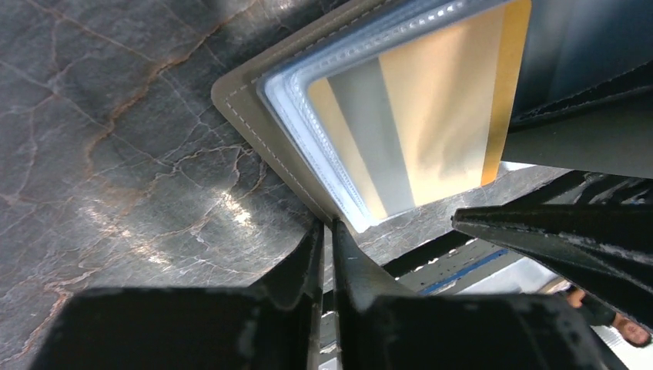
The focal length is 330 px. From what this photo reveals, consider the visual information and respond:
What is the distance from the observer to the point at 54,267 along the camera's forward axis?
10.4 cm

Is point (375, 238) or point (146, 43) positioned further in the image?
point (375, 238)

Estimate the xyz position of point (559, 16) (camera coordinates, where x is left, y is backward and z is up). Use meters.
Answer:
(-0.071, -0.104, 0.053)

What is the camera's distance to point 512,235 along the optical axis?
10.7 centimetres

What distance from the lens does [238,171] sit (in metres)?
0.107

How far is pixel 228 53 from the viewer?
3.11 inches

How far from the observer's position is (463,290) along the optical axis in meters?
0.337

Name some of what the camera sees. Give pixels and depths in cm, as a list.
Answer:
- orange-tan credit card (438, 100): 9.4 cm
- holder (246, 100): 8.5 cm

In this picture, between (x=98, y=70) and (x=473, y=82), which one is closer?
(x=98, y=70)

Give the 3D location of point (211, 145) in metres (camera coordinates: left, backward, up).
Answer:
(0.035, -0.096, 0.012)

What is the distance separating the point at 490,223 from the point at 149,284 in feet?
0.419

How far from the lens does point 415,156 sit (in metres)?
0.113

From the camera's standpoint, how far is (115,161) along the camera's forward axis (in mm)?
87

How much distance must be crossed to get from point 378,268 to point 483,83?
59 millimetres

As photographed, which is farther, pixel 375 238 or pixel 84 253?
pixel 375 238

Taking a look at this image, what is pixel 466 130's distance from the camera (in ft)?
0.352

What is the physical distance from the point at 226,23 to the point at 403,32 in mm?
40

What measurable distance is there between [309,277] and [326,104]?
1.77 inches
